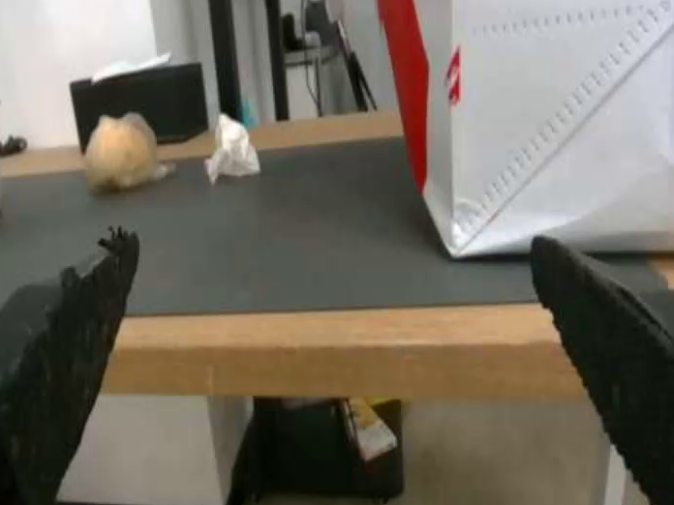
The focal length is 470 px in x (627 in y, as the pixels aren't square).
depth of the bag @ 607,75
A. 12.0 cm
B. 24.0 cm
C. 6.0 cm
B
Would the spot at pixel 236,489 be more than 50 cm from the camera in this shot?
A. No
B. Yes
B
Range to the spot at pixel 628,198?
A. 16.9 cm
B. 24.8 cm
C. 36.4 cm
B
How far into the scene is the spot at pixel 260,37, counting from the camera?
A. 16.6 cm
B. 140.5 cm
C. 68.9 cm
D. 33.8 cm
B
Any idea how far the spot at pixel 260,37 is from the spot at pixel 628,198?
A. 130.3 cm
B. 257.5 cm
A
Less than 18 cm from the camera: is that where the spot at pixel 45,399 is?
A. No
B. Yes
B
